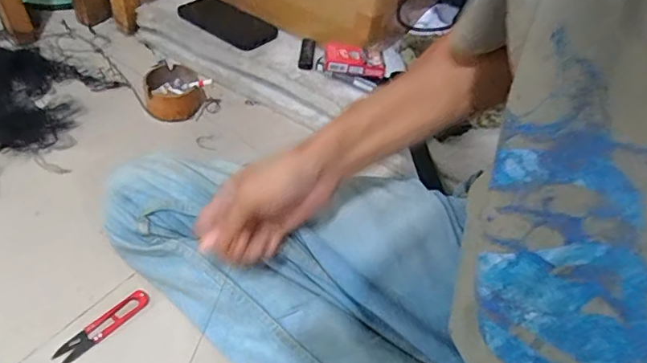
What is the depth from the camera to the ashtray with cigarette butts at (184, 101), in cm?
75.7
